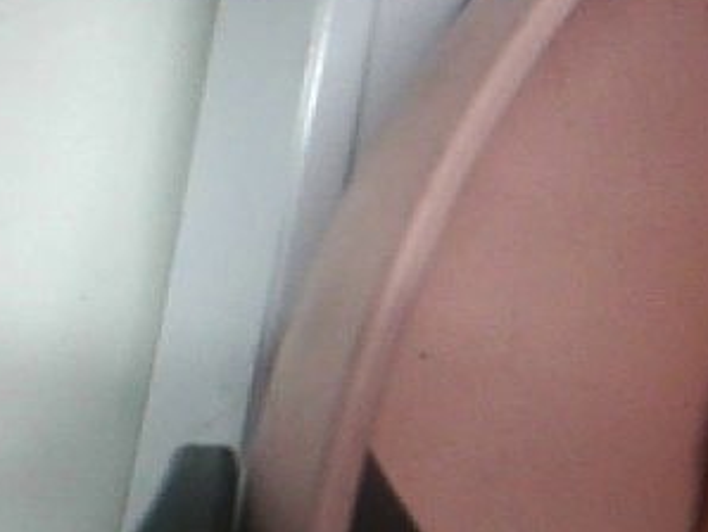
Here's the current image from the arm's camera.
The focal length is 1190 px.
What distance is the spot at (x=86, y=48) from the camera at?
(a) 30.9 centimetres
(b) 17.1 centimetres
(b) 17.1 centimetres
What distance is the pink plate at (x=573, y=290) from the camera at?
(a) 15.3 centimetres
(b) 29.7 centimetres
(a) 15.3 centimetres
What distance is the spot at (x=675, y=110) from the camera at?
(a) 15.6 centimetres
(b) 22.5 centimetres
(a) 15.6 centimetres
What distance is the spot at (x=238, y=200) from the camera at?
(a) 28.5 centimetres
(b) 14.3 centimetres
(b) 14.3 centimetres
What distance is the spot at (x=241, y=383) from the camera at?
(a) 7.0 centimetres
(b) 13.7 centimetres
(b) 13.7 centimetres
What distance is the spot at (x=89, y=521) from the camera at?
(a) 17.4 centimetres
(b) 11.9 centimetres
(a) 17.4 centimetres
